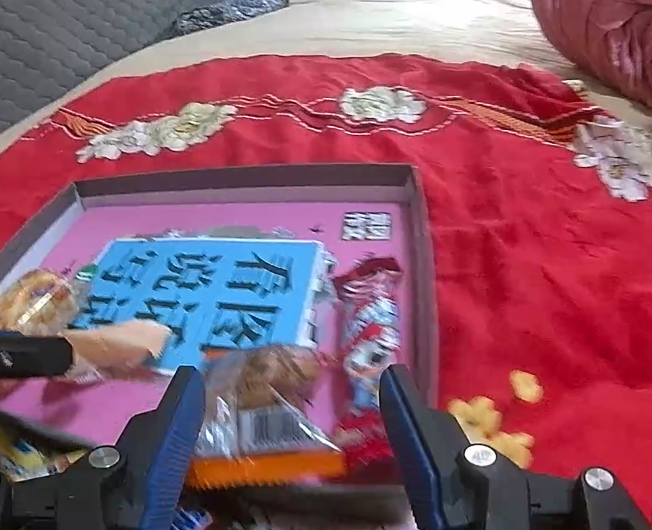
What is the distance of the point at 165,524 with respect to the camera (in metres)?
0.07

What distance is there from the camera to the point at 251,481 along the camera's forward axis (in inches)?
4.84

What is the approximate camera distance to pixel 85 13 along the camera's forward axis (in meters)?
0.79

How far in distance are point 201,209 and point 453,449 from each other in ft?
0.92

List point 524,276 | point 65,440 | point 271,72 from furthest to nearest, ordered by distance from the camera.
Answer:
1. point 271,72
2. point 524,276
3. point 65,440

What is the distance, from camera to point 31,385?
19.0cm

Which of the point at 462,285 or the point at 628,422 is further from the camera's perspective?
the point at 462,285

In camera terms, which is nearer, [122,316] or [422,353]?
[422,353]

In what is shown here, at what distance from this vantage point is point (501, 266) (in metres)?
0.23

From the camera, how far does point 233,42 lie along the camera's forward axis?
82.4 centimetres

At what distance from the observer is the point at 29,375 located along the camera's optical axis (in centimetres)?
13.1

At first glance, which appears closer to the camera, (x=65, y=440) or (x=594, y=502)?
(x=594, y=502)

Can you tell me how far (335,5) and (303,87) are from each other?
888 mm

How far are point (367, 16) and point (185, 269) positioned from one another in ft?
3.13

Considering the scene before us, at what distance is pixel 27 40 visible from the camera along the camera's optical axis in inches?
25.38

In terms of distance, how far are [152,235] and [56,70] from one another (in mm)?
775

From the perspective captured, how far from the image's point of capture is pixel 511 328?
0.657 feet

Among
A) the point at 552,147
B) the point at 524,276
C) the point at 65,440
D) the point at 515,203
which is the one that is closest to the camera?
the point at 65,440

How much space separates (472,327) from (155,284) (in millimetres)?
190

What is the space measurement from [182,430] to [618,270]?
0.26 metres

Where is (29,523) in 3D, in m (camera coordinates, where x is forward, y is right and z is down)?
(0.054, -0.055, 0.050)

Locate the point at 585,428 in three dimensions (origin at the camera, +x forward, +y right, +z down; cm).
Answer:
(15.7, 12.1, 7.5)

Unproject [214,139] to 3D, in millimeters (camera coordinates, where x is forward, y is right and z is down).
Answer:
(404, -112, -128)
